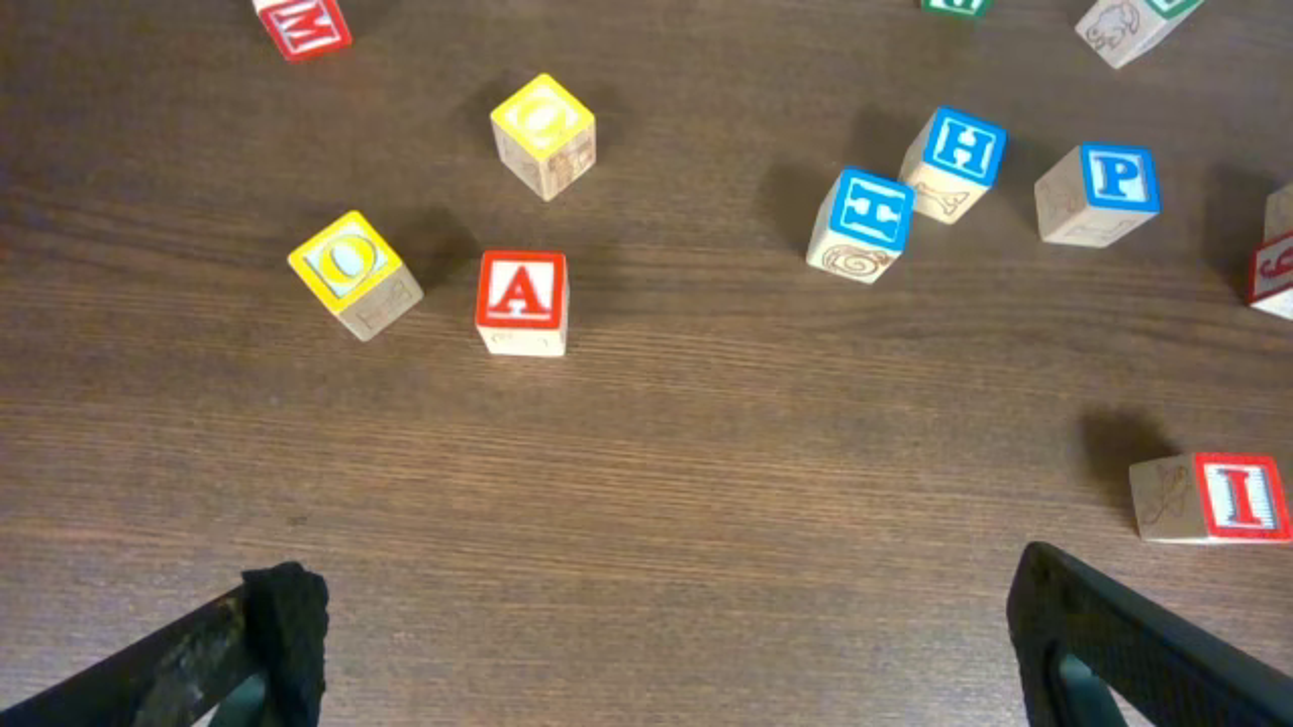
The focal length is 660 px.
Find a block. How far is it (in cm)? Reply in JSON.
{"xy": [348, 263], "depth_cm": 23.5}
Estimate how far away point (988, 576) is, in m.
0.24
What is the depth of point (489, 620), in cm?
23.1
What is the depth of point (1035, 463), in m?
0.26
